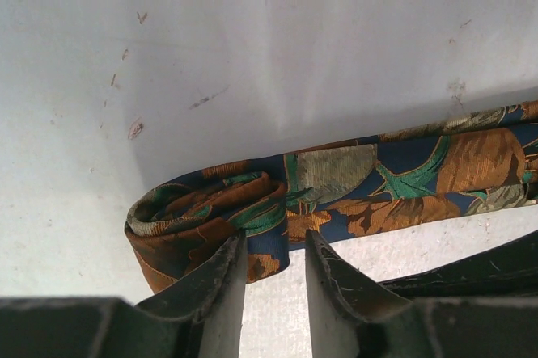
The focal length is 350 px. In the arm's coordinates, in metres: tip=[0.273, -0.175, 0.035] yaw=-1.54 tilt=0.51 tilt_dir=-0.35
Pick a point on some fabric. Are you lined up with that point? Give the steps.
Fabric: pixel (526, 153)
Spot straight below the gripper: (276, 235)
Offset right in the picture: about 0.134 m
Offset up in the picture: about 0.024 m
Picture right, in the arm's axes = (cos(yaw), sin(yaw)) = (cos(-1.54), sin(-1.54)) = (0.031, -1.000)
Picture up, in the arm's axes = (-sin(yaw), cos(yaw)) = (1.000, 0.031)
Move = offset right * picture right + offset up * picture up = 0.134 * (0.031, -1.000) + 0.024 * (1.000, 0.031) = (0.028, -0.133) m
Goal = tip + move = (0.273, -0.175) + (0.028, -0.133) = (0.301, -0.308) m
Distance to move = sqrt(0.028^2 + (-0.133)^2) = 0.136 m
Lined up (within 0.02 m)? 0.136 >= 0.02, so no
